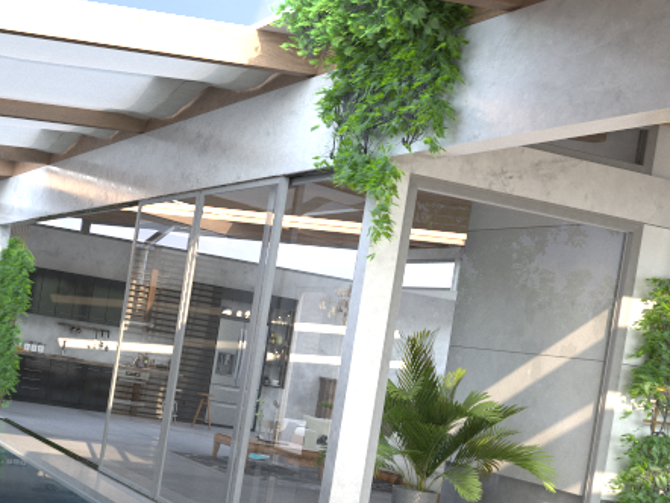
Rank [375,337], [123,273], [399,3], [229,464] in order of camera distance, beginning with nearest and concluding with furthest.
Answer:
[399,3]
[375,337]
[229,464]
[123,273]

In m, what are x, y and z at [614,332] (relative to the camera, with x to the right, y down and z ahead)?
(1.89, 0.56, 9.39)

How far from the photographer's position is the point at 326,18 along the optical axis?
8.44 metres

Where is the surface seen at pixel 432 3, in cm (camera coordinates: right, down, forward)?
(55, -142, 800)

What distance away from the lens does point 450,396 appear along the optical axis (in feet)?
29.1

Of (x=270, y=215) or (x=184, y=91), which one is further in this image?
(x=184, y=91)

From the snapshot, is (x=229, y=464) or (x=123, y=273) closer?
(x=229, y=464)

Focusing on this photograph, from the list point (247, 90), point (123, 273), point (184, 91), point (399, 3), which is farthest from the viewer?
point (123, 273)

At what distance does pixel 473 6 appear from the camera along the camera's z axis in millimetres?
7936

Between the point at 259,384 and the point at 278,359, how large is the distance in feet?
1.10

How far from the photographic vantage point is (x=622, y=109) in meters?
6.45

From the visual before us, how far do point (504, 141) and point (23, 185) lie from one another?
1238 cm

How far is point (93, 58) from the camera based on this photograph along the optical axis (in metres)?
10.2

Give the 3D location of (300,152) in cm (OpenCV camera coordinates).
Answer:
(-25, -71, 981)

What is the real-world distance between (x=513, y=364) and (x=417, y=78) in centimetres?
224

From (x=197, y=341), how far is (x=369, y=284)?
2969 millimetres

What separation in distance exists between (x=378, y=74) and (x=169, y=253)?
13.8ft

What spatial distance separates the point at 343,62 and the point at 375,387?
2.11 m

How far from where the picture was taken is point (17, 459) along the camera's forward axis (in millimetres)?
13503

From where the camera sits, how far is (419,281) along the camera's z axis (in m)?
8.77

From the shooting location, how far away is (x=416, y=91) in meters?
8.10

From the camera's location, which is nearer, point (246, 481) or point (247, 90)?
point (246, 481)

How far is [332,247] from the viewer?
365 inches
